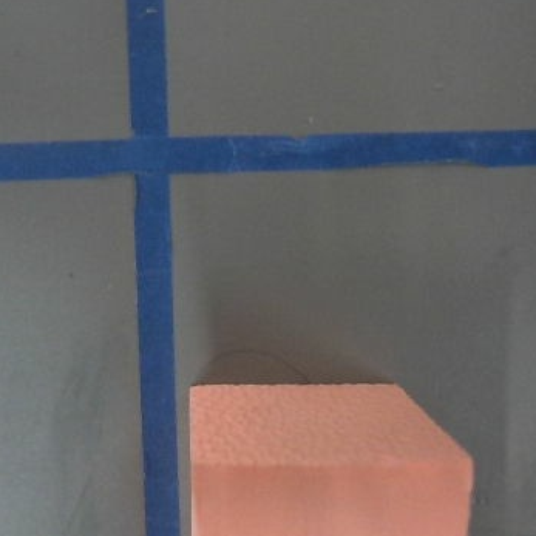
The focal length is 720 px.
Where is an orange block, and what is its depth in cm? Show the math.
Position in the image: (331, 491)
Opposite edges: (193, 527), (467, 527)
Span in pixels = 467 - 193 = 274 px
Real span: about 5.6 cm
Distance = focal length * real span / span in pixels = 720 * 5.6 / 274 = 14.7 cm
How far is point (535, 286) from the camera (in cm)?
20.2
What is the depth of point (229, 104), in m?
0.191
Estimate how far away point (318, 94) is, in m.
0.192
